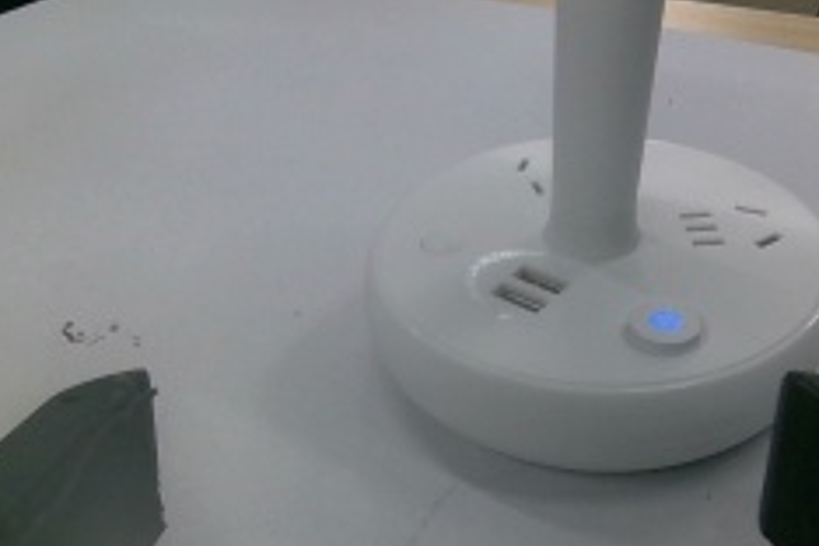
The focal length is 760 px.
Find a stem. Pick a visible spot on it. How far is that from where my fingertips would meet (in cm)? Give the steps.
Where the fingertips would meet: pixel (451, 404), depth ~ 11.2 cm
Stem: pixel (603, 99), depth ~ 16.0 cm
Ahead = object depth - fingertip depth = 16.0 - 11.2 = 4.8 cm
Right of the fingertips ~ 3.6 cm
Down from the fingertips ~ -6.1 cm
Total distance = sqrt(ahead**2 + right**2 + down**2) = sqrt(4.8**2 + 3.6**2 + (-6.1)**2) = 8.6 cm
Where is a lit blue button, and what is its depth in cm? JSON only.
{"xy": [659, 323], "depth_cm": 16.2}
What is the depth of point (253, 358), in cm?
21.9
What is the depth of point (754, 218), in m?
0.19
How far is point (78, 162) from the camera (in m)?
0.33
